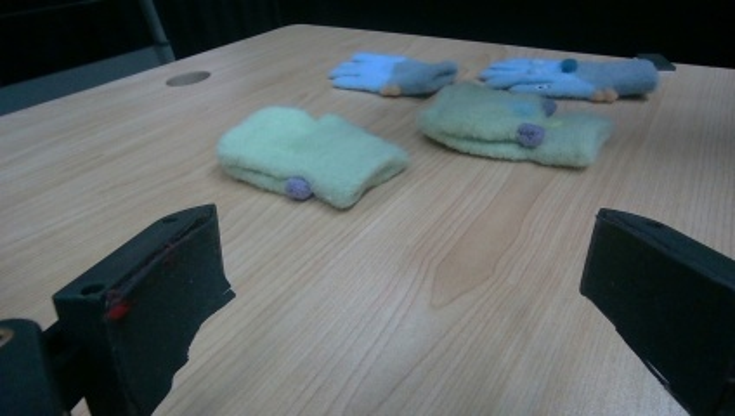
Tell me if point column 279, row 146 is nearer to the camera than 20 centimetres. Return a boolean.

False

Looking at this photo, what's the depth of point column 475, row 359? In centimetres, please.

13.7 centimetres.

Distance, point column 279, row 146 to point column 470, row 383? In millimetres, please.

175 millimetres.

